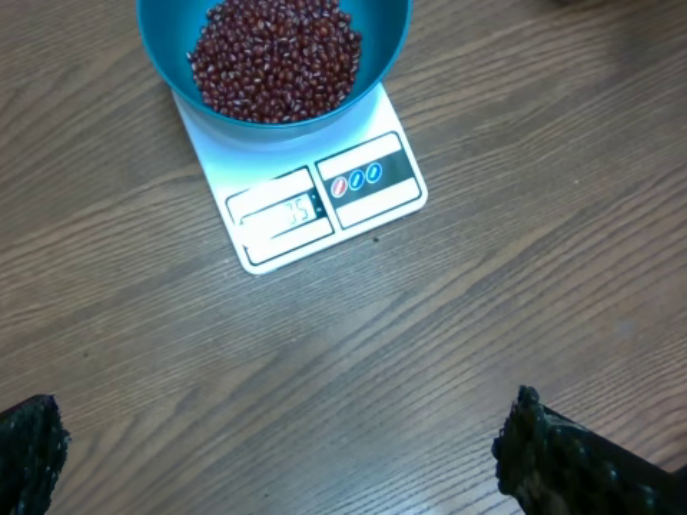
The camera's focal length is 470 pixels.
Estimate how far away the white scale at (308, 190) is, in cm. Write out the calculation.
Real span ≈ 15.2 cm
Edge pixels: (210, 189), (395, 114)
Span in pixels = √((395 − 210)² + (189 − 114)²) = 200 px
Depth = focal length × real span ÷ span in pixels = 470 × 15.2 ÷ 200 = 35.7 cm
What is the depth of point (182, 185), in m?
0.372
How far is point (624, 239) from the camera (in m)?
0.368
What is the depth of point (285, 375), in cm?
35.4
